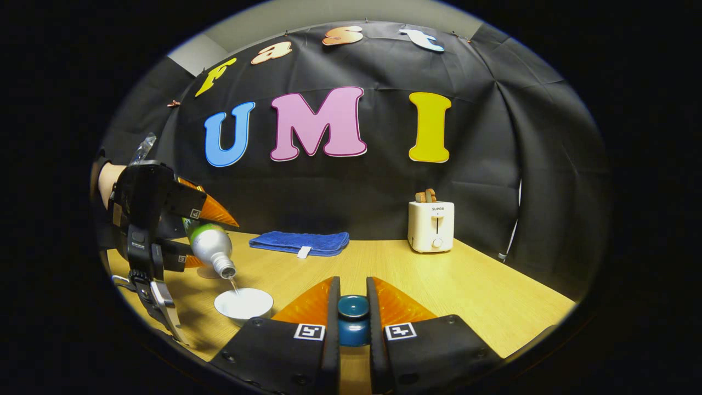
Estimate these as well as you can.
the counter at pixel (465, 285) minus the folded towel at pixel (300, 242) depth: -14.3 inches
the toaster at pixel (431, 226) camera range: 19.2 inches
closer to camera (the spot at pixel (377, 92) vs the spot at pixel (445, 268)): The spot at pixel (445, 268)
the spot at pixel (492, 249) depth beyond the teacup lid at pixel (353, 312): 18.2 inches
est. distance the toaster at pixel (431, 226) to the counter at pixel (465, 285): 9.8 inches
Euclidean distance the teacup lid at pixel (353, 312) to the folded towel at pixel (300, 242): 22.9 inches
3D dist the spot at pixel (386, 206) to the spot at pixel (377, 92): 20.8 inches
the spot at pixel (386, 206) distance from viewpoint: 27.5 inches
